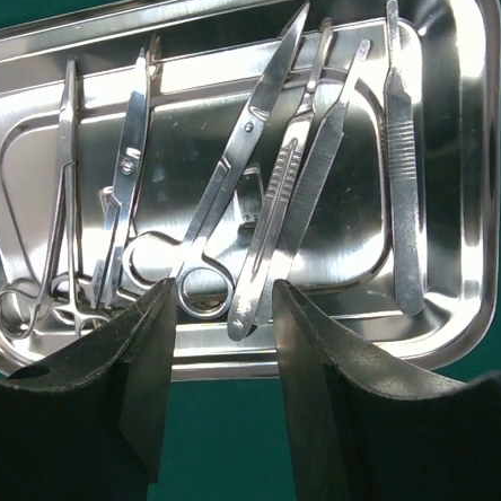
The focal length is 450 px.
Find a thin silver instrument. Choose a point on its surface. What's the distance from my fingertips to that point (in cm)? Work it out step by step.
Where the fingertips would meet: at (223, 290), depth ≈ 14.9 cm
Thin silver instrument: at (255, 270), depth ≈ 20.0 cm
Forward = object depth − fingertip depth = 20.0 − 14.9 = 5.1 cm
Right of the fingertips ≈ 1.4 cm
Down from the fingertips ≈ -0.3 cm
Distance = √(forward² + right² + down²) = √(5.1² + 1.4² + (-0.3)²) = 5.3 cm
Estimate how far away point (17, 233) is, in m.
0.215
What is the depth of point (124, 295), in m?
0.215
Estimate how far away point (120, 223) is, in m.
0.204
